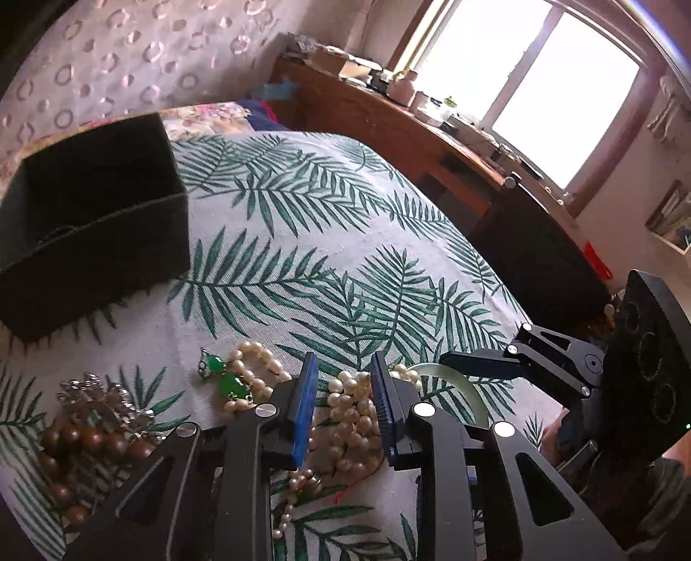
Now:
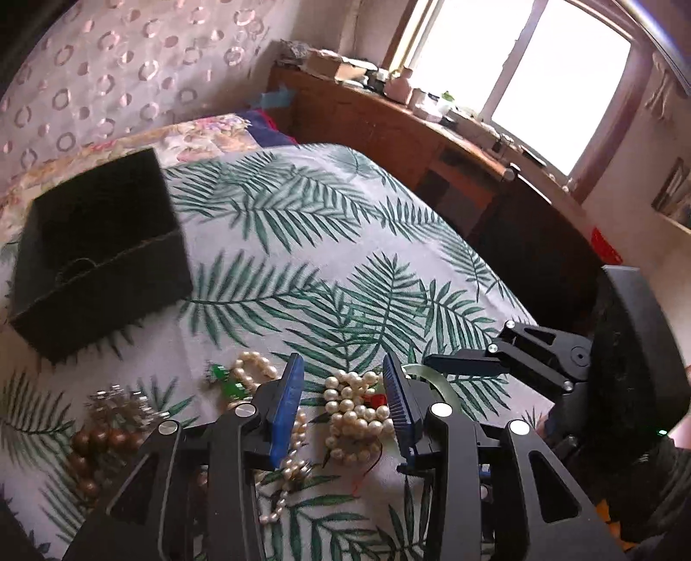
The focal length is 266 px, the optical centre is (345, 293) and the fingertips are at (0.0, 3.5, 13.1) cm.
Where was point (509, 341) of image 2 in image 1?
[526, 344]
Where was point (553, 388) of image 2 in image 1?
[569, 393]
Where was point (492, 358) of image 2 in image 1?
[513, 360]
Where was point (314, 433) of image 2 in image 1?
[322, 438]
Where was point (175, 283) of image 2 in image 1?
[173, 254]
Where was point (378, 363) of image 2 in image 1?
[391, 361]
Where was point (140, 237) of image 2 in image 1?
[137, 199]
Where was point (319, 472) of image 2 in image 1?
[329, 482]
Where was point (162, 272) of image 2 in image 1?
[159, 242]
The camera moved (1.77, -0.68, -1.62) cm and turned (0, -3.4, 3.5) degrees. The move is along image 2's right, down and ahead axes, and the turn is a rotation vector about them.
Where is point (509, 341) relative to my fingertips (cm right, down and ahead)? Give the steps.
Match in image 1: (526, 344)
Lens distortion: too large to triangulate
Estimated depth: about 16.4 cm
Right of the camera: about 12.0 cm
Down from the camera: about 3.5 cm
From the fingertips = (right, down, depth) - fingertips = (12.0, 3.5, 16.4) - (0.0, 3.5, 13.1) = (12.0, 0.0, 3.3) cm
Between the fingers? no
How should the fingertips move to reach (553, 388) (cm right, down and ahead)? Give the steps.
Match in image 1: (569, 393)
Lens distortion: too large to triangulate
Estimated depth: about 12.1 cm
Right of the camera: about 13.1 cm
Down from the camera: about 6.0 cm
From the fingertips = (right, down, depth) - fingertips = (13.1, 6.0, 12.1) - (0.0, 3.5, 13.1) = (13.1, 2.5, -1.0) cm
Between the fingers? no
